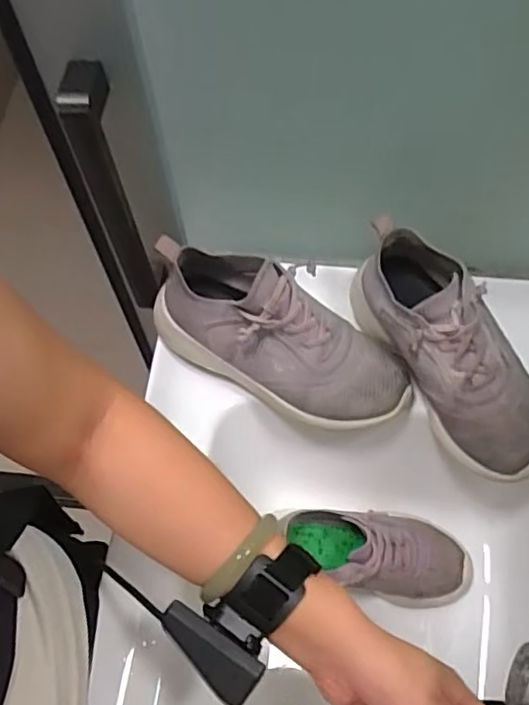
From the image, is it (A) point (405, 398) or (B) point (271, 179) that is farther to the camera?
(B) point (271, 179)

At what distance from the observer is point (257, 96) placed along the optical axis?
21.78 inches

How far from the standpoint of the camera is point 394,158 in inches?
24.42

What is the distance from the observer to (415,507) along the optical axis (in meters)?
0.597

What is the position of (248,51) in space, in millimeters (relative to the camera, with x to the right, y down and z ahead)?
(-10, -215, 492)

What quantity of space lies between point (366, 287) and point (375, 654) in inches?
11.96

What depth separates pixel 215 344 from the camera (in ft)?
1.698

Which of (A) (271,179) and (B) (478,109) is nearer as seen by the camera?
(B) (478,109)

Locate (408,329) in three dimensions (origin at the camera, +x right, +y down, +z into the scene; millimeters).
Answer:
(113, -14, 479)

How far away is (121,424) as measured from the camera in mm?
349

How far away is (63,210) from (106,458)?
0.351 metres

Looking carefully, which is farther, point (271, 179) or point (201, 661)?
point (271, 179)

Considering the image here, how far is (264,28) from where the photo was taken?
46.0 cm

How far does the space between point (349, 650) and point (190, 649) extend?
94 mm

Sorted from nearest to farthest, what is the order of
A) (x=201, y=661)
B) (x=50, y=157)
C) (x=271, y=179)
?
1. (x=201, y=661)
2. (x=50, y=157)
3. (x=271, y=179)

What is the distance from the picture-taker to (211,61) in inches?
20.53

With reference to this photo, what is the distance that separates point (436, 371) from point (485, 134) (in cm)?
23.8

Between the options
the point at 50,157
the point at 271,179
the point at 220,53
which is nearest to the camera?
the point at 220,53

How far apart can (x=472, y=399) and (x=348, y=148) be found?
27.5 centimetres

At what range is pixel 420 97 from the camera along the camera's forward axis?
0.533m

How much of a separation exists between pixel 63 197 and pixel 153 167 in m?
0.098

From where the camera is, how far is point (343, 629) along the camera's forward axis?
33.2cm

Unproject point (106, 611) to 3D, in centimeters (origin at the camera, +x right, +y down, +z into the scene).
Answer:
(-12.0, 19.9, 44.3)
